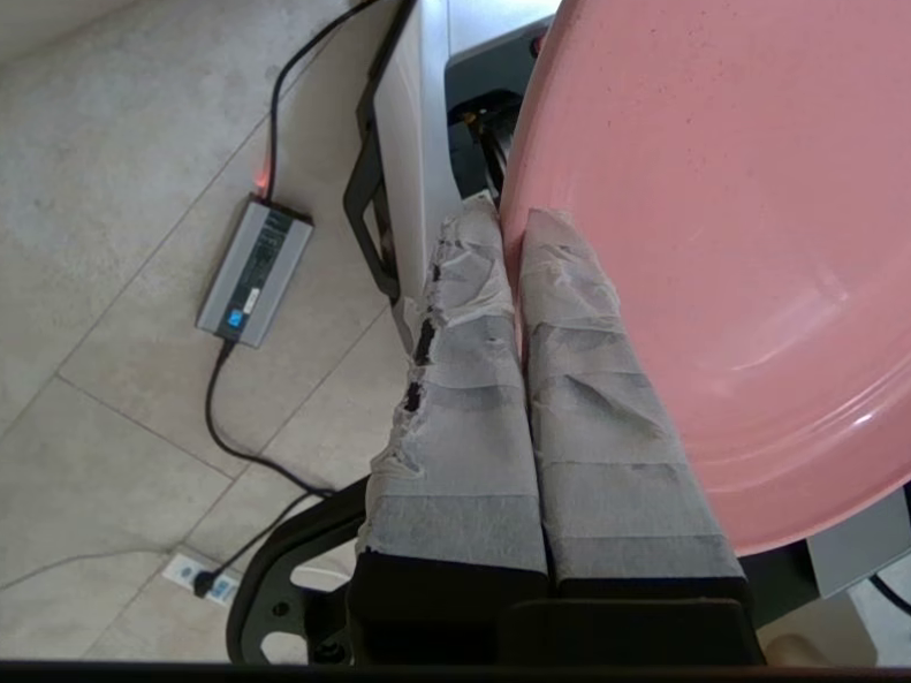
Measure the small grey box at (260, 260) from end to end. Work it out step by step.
Actual size ≈ 21.3 cm
Edge pixels: (226, 338), (283, 209)
Size in pixels = sqrt((283 - 226)^2 + (338 - 209)^2) = 141 px
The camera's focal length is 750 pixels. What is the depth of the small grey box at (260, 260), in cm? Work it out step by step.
Depth = focal length * actual size / size in pixels = 750 * 21.3 / 141 = 113.3 cm
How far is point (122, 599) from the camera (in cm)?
126.3
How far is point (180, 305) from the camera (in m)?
1.12
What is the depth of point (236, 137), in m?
1.07
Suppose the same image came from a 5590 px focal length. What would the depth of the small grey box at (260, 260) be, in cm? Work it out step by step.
Depth = focal length * actual size / size in pixels = 5590 * 21.3 / 141 = 844.4 cm
